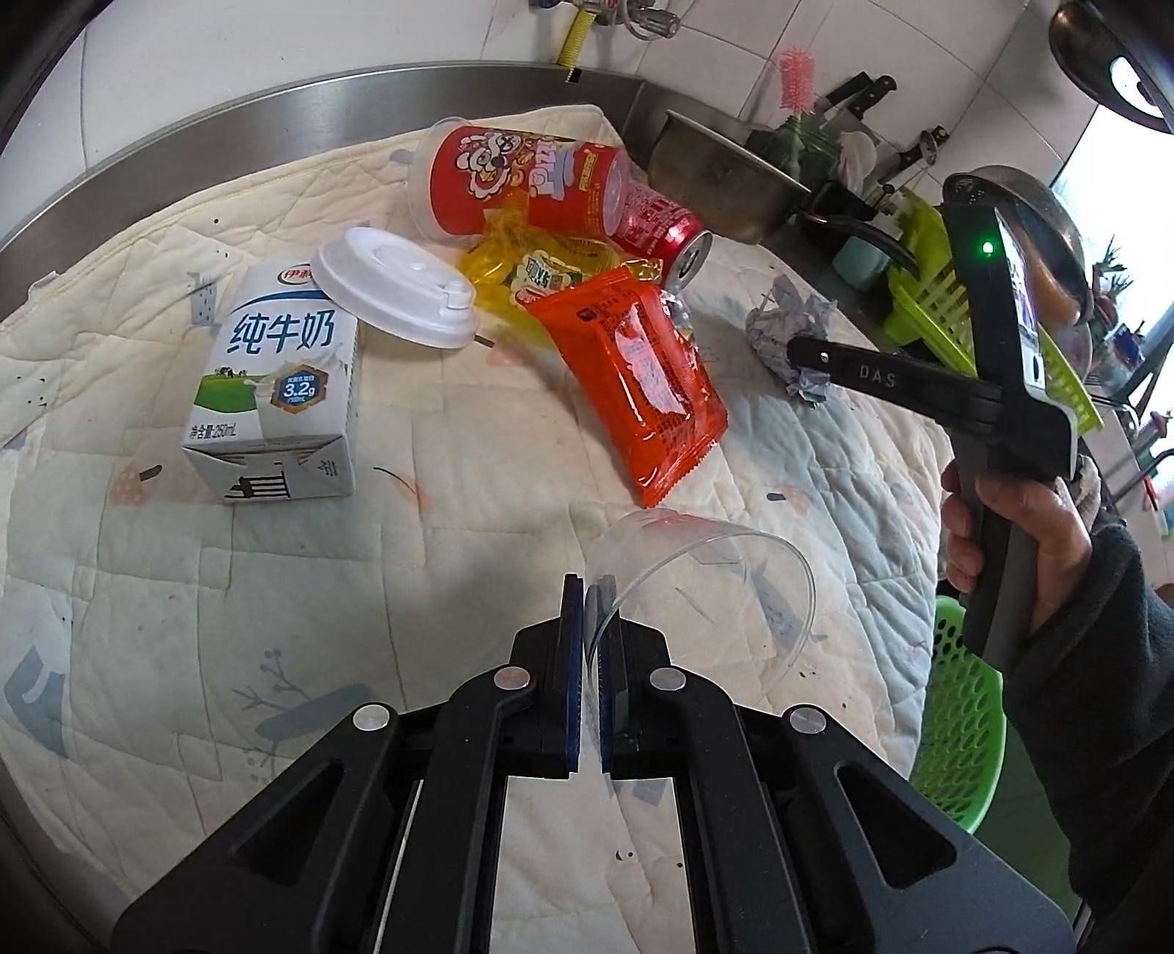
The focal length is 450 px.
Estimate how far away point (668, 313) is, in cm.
20.9
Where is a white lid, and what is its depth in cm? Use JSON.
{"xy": [392, 287], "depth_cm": 16.4}
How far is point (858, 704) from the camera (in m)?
0.178
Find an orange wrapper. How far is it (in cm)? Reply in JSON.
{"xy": [646, 382], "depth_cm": 19.4}
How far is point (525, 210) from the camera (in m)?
0.212
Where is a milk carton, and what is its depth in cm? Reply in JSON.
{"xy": [274, 388], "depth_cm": 12.7}
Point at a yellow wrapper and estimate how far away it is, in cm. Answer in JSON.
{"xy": [529, 271], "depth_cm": 20.8}
